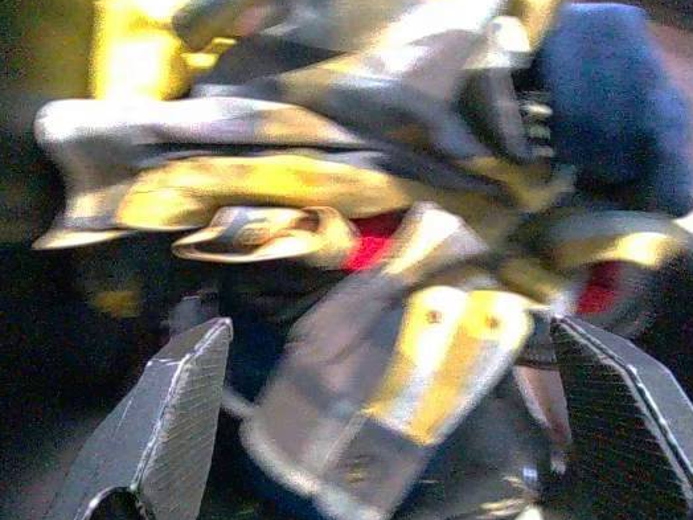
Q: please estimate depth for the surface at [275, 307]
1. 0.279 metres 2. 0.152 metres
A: 1. 0.279 metres
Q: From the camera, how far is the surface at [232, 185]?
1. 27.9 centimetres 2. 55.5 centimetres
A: 1. 27.9 centimetres
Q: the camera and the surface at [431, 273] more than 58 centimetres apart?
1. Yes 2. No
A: 2. No
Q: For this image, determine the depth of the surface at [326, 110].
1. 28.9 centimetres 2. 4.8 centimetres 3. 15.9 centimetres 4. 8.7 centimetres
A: 1. 28.9 centimetres
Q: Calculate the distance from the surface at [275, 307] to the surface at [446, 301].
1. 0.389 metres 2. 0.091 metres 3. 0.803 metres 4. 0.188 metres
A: 2. 0.091 metres
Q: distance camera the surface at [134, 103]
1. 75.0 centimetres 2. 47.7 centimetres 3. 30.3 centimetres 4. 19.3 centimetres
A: 3. 30.3 centimetres
